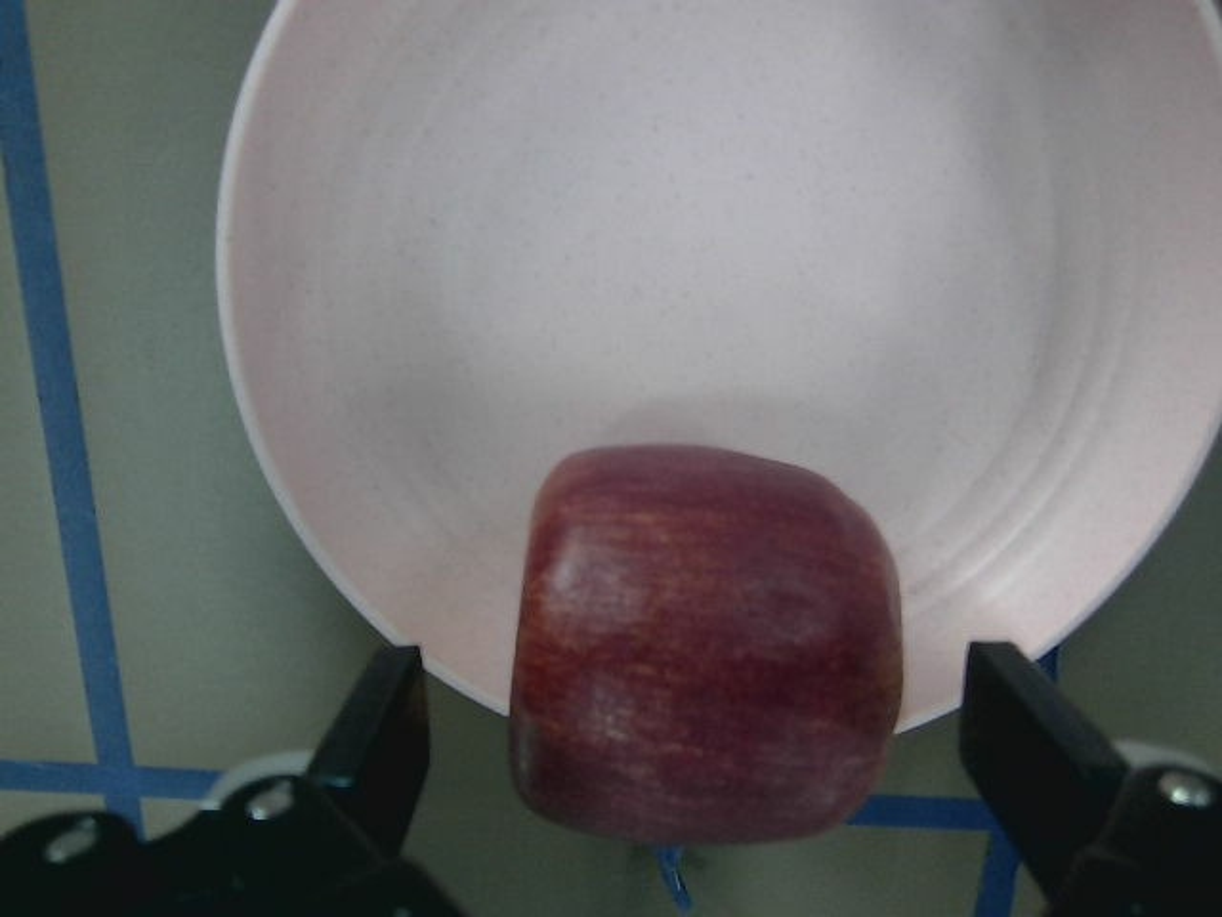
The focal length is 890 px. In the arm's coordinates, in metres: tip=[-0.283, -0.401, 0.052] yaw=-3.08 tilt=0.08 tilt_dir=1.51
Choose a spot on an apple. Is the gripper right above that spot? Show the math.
Apple: at (711, 660)
Spot straight below the gripper: (691, 671)
Error right in the picture ≈ 0.003 m
Error up in the picture ≈ 0.014 m
Picture right, in the arm's axes = (cos(yaw), sin(yaw)) = (cos(-3.08), sin(-3.08)) = (-0.998, -0.062)
Picture up, in the arm's axes = (-sin(yaw), cos(yaw)) = (0.062, -0.998)
Move = error right × picture right + error up × picture up = 0.003 × (-0.998, -0.062) + 0.014 × (0.062, -0.998) = (-0.002, -0.014) m
New position = tip + move = (-0.283, -0.401) + (-0.002, -0.014) = (-0.285, -0.415) m
Length of the move = √((-0.002)² + (-0.014)²) = 0.014 m
Lined up (within 0.02 m)? 0.014 < 0.02, so yes
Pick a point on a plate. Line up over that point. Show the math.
Plate: at (884, 247)
Spot straight below the gripper: (691, 671)
Error right in the picture ≈ 0.043 m
Error up in the picture ≈ 0.070 m
Picture right, in the arm's axes = (cos(yaw), sin(yaw)) = (cos(-3.08), sin(-3.08)) = (-0.998, -0.062)
Picture up, in the arm's axes = (-sin(yaw), cos(yaw)) = (0.062, -0.998)
Move = error right × picture right + error up × picture up = 0.043 × (-0.998, -0.062) + 0.070 × (0.062, -0.998) = (-0.039, -0.073) m
New position = tip + move = (-0.283, -0.401) + (-0.039, -0.073) = (-0.322, -0.474) m
Length of the move = √((-0.039)² + (-0.073)²) = 0.083 m
Lined up to begin with (within 0.02 m)? 0.083 ≥ 0.02, so no
